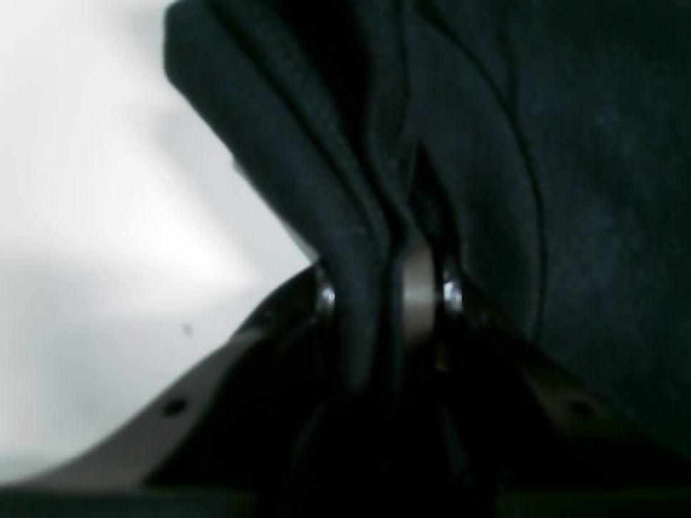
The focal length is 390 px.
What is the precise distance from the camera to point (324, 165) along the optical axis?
0.098 m

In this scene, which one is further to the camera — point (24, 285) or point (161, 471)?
point (24, 285)

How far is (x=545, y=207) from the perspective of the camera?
113 millimetres

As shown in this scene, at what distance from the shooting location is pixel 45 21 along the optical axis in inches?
5.17

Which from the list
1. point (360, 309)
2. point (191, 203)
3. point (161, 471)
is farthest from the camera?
point (191, 203)

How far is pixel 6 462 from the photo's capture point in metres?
0.157

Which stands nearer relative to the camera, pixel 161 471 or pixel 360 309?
pixel 161 471

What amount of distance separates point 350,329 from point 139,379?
90 millimetres

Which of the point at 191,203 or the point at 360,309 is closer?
the point at 360,309

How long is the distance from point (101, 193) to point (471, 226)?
0.388ft

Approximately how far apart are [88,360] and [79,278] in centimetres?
2.9

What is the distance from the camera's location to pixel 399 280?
0.093 metres

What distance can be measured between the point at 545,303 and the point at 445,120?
63mm

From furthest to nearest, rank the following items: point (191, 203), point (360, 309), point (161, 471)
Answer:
point (191, 203) → point (360, 309) → point (161, 471)

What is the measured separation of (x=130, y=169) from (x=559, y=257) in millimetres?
138

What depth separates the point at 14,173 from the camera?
0.140 meters

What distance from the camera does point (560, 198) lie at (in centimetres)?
11.4

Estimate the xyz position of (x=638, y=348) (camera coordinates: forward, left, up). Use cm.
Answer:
(11.7, -9.4, -2.9)

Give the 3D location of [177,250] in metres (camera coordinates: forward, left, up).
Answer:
(0.133, 0.054, 0.003)

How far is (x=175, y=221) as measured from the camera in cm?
13.1

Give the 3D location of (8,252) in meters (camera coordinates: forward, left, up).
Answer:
(0.145, 0.116, 0.002)

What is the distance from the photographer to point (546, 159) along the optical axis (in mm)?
113

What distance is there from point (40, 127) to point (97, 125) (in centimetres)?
2.0
